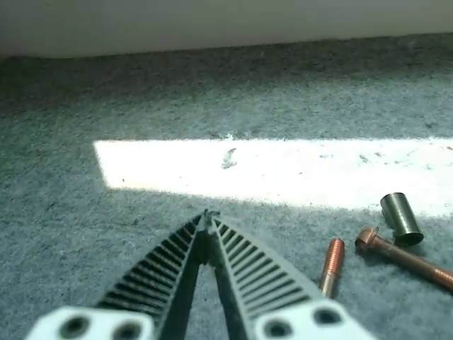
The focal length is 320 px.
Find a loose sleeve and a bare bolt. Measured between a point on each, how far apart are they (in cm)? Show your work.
Loose sleeve: at (400, 219), depth ≈ 21.7 cm
Bare bolt: at (329, 258), depth ≈ 21.3 cm
Gap in the image plane ≈ 5.6 cm
Depth gap = 21.7 − 21.3 = 0.4 cm
Straight-line distance = √(gap in the image plane² + depth gap²) = √(5.6² + 0.4²) = 5.6 cm
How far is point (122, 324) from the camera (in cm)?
7.1
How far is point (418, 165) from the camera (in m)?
0.263
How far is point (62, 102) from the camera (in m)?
0.411
